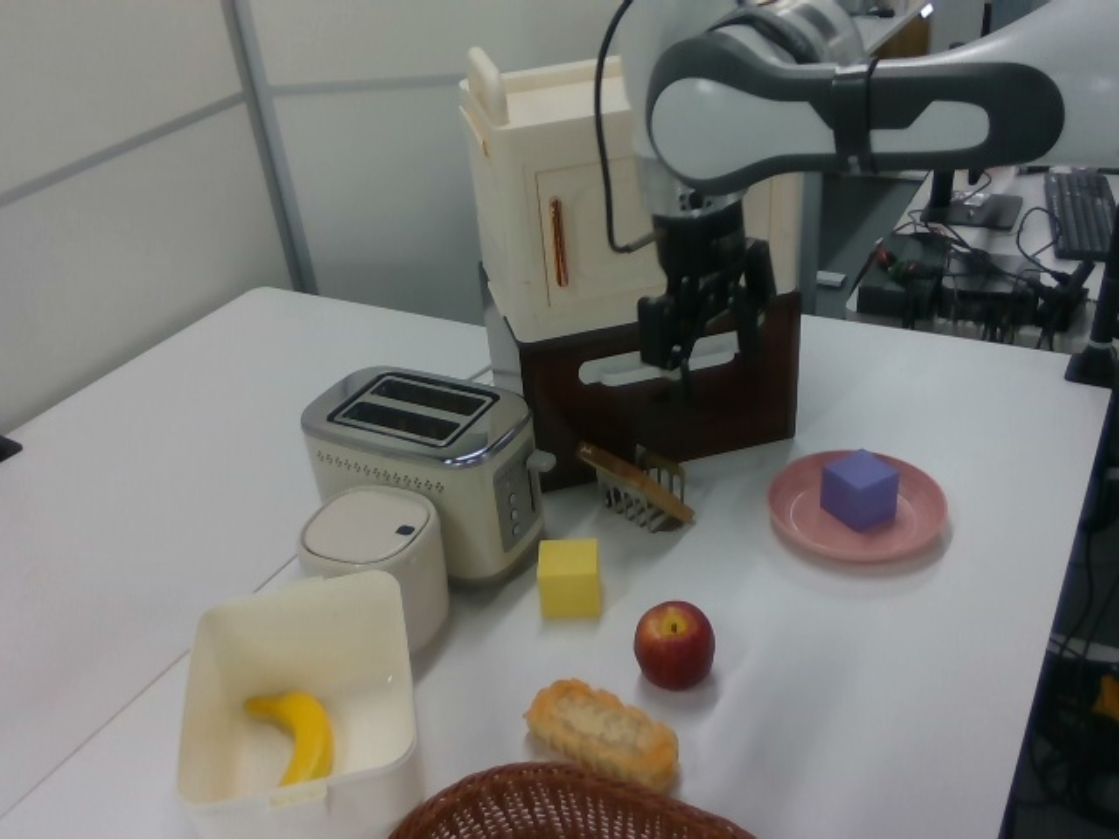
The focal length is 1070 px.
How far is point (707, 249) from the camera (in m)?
0.85
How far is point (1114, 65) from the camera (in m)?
0.58
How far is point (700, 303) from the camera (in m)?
0.89
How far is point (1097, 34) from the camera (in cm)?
58.0
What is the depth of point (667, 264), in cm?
87.9
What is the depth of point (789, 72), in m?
0.65
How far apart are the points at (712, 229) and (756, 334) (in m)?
0.15
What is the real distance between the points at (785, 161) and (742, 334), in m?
0.32
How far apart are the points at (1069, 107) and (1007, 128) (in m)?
0.03
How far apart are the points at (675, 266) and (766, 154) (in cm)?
20.7
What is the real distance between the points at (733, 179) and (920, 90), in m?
0.13
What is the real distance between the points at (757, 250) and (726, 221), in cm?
8.9
